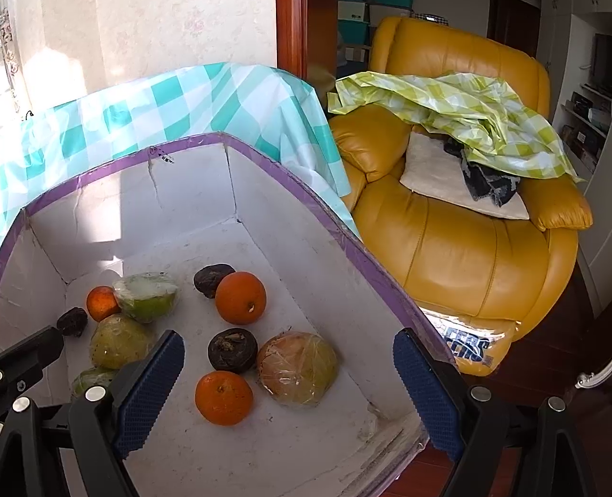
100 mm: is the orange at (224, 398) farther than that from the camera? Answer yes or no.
Yes.
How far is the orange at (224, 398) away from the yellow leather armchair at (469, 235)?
731 mm.
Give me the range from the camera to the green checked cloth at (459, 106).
767 mm.
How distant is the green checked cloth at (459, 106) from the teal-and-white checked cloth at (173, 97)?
817 mm.
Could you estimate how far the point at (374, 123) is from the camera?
860 mm.
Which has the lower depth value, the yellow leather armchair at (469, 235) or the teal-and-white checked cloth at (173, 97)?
The teal-and-white checked cloth.
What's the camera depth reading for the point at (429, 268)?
714 mm.
